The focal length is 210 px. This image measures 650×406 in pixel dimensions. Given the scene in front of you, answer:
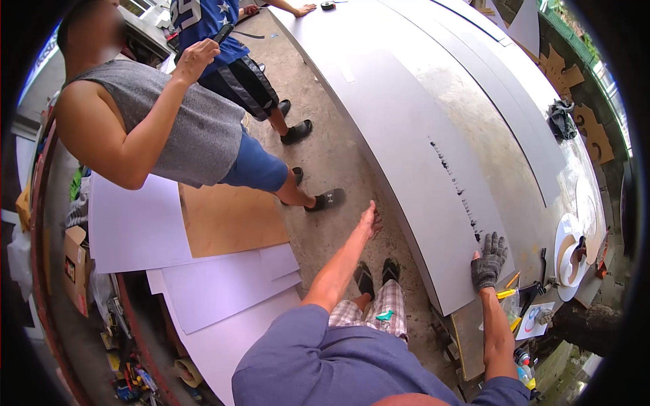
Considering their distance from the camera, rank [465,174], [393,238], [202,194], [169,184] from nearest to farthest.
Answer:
[465,174] < [169,184] < [202,194] < [393,238]

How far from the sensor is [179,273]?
687mm

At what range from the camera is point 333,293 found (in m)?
0.416

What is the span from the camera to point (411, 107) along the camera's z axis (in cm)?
59.6

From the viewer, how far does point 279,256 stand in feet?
4.285

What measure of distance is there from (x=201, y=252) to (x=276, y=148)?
100.5 cm

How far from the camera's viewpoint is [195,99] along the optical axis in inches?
17.16

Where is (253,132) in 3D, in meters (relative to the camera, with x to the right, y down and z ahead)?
(-0.570, -0.661, 1.646)

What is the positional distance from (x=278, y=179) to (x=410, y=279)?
1.038 metres

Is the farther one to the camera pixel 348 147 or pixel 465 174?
pixel 348 147

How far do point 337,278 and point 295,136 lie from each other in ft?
4.137

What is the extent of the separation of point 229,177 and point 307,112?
1.145 meters

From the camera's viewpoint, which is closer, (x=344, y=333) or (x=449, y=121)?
(x=344, y=333)

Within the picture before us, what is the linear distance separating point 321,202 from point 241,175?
2.431 ft

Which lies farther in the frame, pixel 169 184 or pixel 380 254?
pixel 380 254

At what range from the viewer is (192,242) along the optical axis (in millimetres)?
812

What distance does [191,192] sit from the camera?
3.044ft

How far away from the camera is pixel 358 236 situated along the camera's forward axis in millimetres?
585

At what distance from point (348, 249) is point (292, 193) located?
20.66 inches

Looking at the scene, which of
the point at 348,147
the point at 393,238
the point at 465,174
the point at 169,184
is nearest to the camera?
the point at 465,174

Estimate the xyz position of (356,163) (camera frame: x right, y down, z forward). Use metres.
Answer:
(0.249, -0.311, 1.374)

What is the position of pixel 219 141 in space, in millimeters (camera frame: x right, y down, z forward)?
(-294, -199, 535)

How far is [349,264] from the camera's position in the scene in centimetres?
50.2
